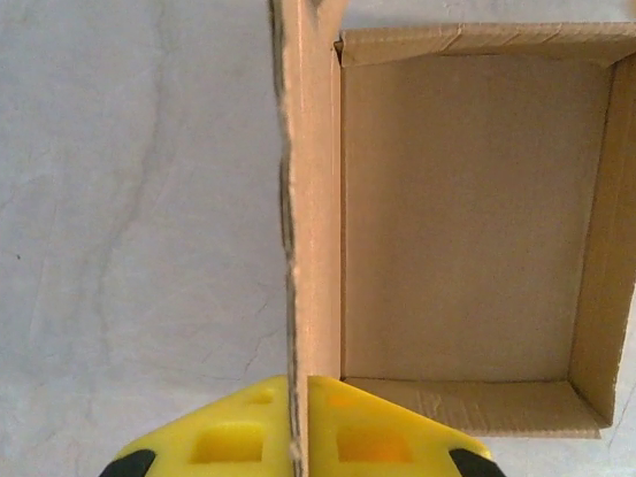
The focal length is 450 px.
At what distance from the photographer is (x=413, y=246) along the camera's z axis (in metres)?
0.26

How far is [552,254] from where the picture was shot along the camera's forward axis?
0.26 metres

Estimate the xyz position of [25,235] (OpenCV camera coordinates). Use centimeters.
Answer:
(-20.4, -0.2, 30.4)

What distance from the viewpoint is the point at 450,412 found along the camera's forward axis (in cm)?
26.1

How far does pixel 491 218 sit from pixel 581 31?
0.326 ft

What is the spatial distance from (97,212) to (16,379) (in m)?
0.15

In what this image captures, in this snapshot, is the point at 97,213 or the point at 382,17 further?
the point at 97,213

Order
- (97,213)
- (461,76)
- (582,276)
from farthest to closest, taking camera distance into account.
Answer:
(97,213) > (582,276) > (461,76)

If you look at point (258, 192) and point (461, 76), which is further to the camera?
point (258, 192)

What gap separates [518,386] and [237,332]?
0.580 feet

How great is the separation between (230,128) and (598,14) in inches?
8.26

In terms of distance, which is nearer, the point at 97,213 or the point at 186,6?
the point at 186,6

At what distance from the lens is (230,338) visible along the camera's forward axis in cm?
30.1

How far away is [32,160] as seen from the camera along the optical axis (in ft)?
0.96

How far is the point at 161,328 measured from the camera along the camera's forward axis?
0.31 m

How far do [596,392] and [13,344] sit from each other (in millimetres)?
384

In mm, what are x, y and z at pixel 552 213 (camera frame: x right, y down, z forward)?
(129, -14, 253)

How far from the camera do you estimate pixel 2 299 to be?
31.6 cm

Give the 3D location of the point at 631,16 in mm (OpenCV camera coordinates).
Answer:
(163, -116, 239)

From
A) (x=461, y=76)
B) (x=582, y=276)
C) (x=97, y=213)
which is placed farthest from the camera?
(x=97, y=213)

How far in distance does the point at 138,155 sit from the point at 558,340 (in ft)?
0.92

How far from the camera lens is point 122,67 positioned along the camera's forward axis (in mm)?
273

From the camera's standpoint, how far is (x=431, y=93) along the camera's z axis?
0.782 feet
